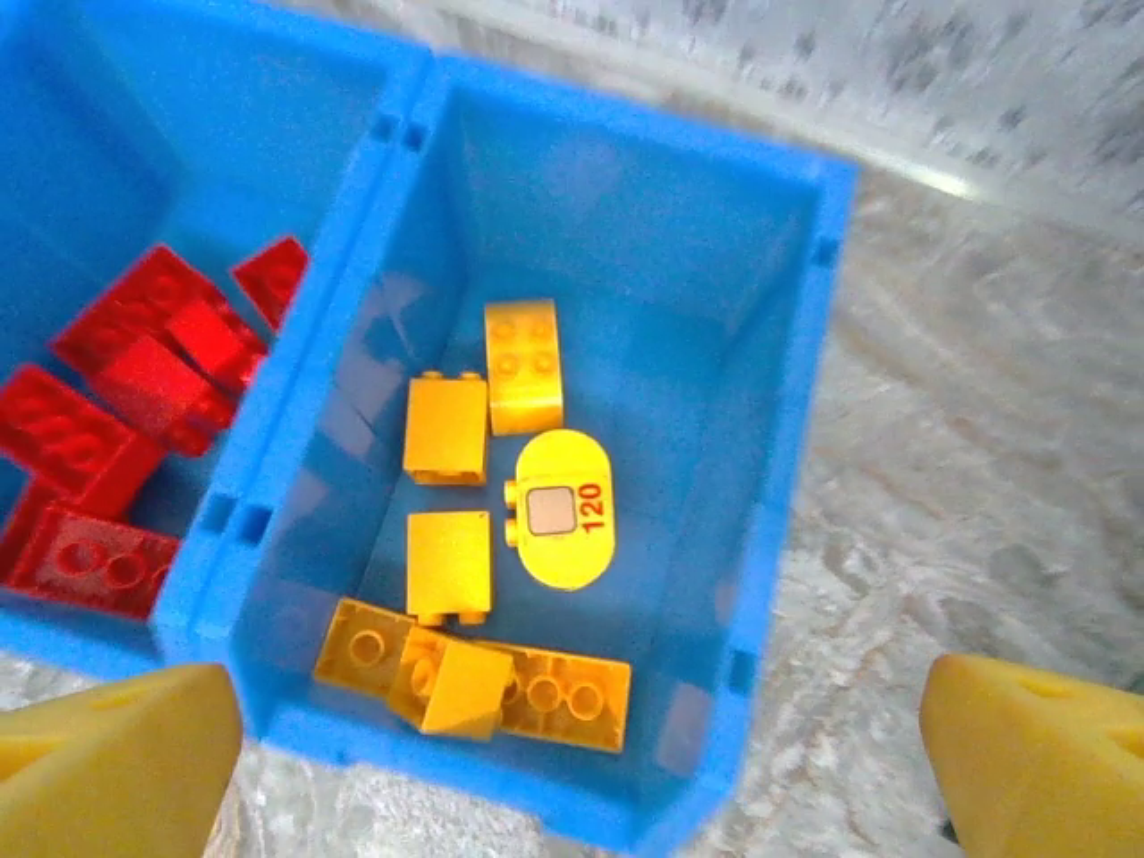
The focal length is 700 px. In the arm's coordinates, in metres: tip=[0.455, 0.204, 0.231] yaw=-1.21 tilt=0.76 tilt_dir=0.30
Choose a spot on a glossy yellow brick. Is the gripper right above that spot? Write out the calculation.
Glossy yellow brick: at (451, 683)
Where the gripper would land: (555, 670)
Gap right in the image ≈ -0.037 m
Gap up in the image ≈ -0.003 m
Image right, in the arm's axes = (cos(yaw), sin(yaw)) = (cos(-1.21), sin(-1.21)) = (0.353, -0.936)
Image up, in the arm's axes = (-sin(yaw), cos(yaw)) = (0.936, 0.353)
Move = gap right * image right + gap up * image up = -0.037 * (0.353, -0.936) + (-0.003) * (0.936, 0.353) = (-0.016, 0.034) m
Goal = tip + move = (0.455, 0.204) + (-0.016, 0.034) = (0.439, 0.238) m
Distance to move = sqrt((-0.016)^2 + 0.034^2) = 0.038 m
Lined up (within 0.02 m)? 0.038 >= 0.02, so no
